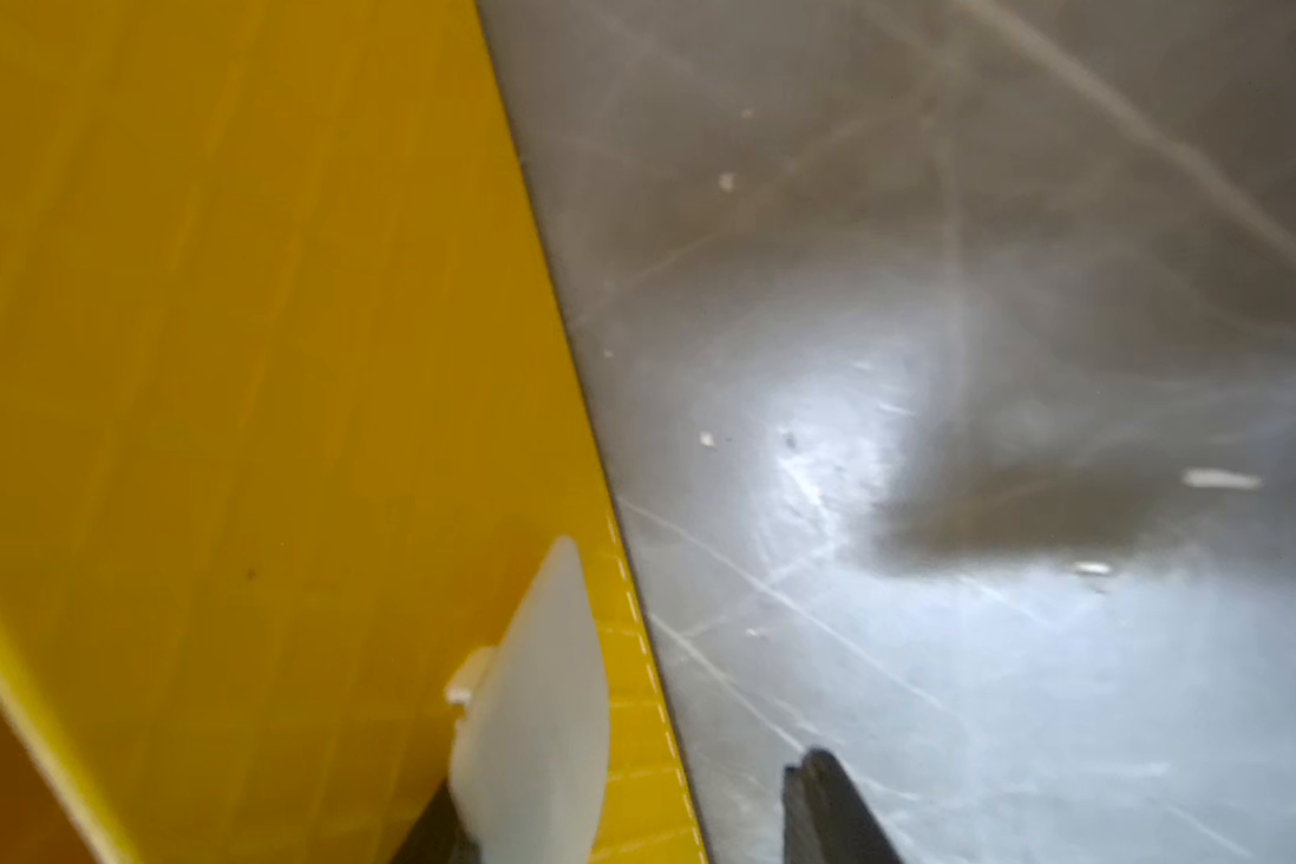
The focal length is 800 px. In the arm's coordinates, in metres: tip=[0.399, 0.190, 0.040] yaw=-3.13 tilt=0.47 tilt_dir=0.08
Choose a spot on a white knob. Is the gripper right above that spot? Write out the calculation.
White knob: pixel (532, 730)
Where the gripper would land: (725, 602)
Offset right in the picture: about -0.011 m
Offset up in the picture: about 0.006 m, after correcting for the viewing angle (in raw pixels, the point is below the landing spot)
Picture right, in the arm's axes = (cos(yaw), sin(yaw)) = (cos(-3.13), sin(-3.13)) = (-1.000, -0.012)
Picture up, in the arm's axes = (-sin(yaw), cos(yaw)) = (0.012, -1.000)
Move = offset right * picture right + offset up * picture up = -0.011 * (-1.000, -0.012) + 0.006 * (0.012, -1.000) = (0.011, -0.006) m
Goal = tip + move = (0.399, 0.190) + (0.011, -0.006) = (0.410, 0.184) m
Distance to move = sqrt(0.011^2 + (-0.006)^2) = 0.013 m
Lined up (within 0.02 m)? 0.013 < 0.02, so yes
